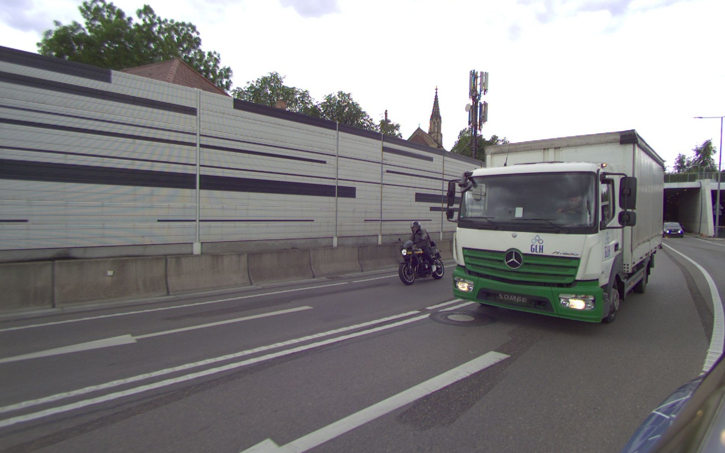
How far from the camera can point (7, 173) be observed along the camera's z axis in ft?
25.5

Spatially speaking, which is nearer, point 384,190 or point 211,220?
point 211,220

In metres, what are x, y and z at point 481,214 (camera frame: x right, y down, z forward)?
(2.04, -0.20, 6.70)

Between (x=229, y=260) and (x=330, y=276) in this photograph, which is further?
(x=330, y=276)

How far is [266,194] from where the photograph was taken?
11901 millimetres

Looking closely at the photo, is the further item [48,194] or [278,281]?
[278,281]

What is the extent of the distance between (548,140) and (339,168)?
796 cm

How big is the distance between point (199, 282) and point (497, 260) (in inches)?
264

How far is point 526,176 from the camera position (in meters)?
6.24

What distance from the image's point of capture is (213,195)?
1072cm

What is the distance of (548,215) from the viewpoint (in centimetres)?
707

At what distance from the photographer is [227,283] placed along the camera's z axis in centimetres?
949

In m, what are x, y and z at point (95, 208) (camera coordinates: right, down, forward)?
(-6.22, -0.41, 8.85)

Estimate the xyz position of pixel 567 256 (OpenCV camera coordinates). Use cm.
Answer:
(292, 41, 558)

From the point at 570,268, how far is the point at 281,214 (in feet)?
28.9

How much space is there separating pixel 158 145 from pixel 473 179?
7.79 m

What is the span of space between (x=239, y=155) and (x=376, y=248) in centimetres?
539

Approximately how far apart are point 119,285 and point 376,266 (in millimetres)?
7631

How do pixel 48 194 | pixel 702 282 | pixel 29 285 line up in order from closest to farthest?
pixel 29 285 < pixel 48 194 < pixel 702 282

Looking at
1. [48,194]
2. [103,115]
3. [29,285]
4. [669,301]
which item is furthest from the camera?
[103,115]

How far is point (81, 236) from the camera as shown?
870cm

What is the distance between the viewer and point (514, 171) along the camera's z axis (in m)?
6.30

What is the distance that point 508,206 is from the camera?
24.7ft
